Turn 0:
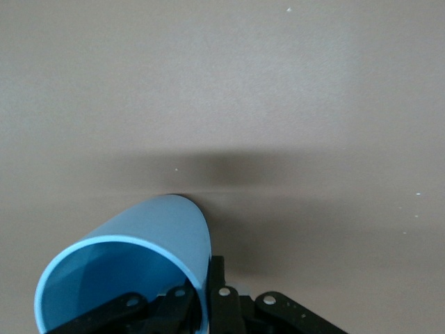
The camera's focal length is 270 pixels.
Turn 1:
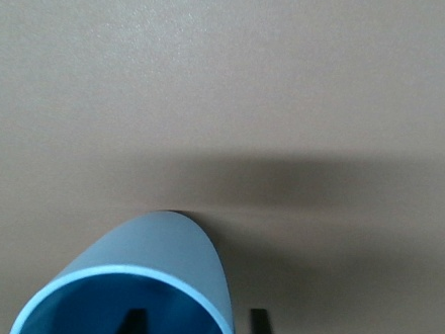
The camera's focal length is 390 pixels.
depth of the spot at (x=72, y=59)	21.0 centimeters
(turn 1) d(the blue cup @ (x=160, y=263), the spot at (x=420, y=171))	16.3 centimeters
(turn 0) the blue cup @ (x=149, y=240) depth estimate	11.4 centimeters
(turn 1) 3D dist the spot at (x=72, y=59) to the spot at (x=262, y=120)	10.7 centimeters
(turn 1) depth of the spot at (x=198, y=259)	16.3 centimeters
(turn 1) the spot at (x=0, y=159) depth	22.0 centimeters
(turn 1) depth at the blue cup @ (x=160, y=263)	13.8 centimeters
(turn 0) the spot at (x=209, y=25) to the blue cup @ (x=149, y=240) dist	16.0 centimeters
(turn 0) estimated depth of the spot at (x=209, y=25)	19.6 centimeters
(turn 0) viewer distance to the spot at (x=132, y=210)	17.2 centimeters
